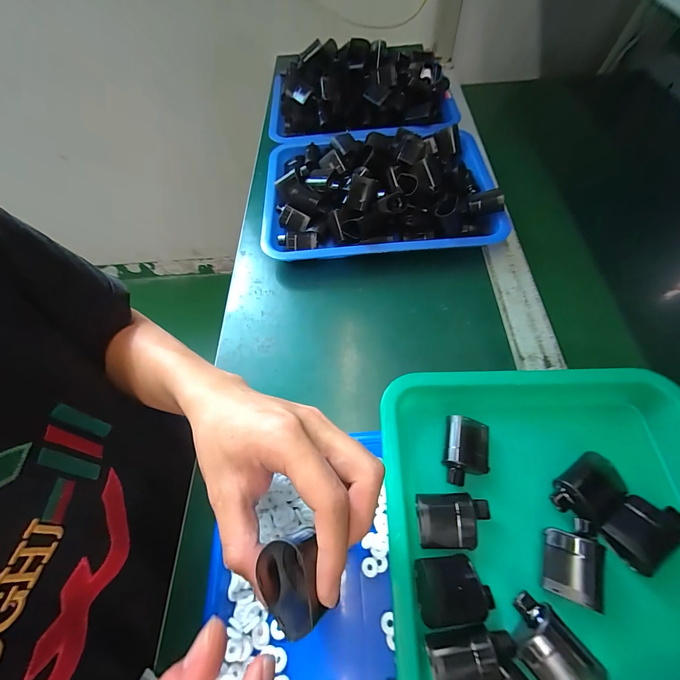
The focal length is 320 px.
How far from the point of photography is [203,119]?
85.9cm

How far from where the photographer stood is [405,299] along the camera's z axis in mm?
410

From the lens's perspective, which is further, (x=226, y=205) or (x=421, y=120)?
(x=226, y=205)

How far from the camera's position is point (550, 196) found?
1149 millimetres

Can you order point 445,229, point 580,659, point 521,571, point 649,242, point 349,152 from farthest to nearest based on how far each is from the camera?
point 649,242 → point 349,152 → point 445,229 → point 521,571 → point 580,659

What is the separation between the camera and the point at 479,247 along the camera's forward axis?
1.424 feet

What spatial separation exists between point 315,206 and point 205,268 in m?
1.139

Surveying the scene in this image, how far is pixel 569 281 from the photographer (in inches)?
56.41

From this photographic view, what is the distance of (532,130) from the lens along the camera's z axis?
0.912 meters

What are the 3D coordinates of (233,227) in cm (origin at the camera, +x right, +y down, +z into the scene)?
(-42.4, -44.6, 126.7)

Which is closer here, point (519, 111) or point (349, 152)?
point (349, 152)

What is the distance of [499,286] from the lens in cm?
41.2

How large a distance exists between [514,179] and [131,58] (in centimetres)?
111.7

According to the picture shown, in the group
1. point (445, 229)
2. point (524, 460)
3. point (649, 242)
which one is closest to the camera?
point (524, 460)

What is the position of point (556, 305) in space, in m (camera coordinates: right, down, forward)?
(1.027, -0.161, 1.516)

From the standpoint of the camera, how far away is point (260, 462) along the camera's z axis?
16.0 cm

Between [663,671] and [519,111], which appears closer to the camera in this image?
[663,671]

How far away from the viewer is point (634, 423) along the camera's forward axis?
29.0cm

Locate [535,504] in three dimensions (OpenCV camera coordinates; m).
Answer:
(0.162, 0.136, 0.265)

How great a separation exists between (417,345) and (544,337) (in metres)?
0.144

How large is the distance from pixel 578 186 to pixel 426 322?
113.3 cm

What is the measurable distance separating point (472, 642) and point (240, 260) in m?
0.460

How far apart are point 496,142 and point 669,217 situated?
2.456 feet
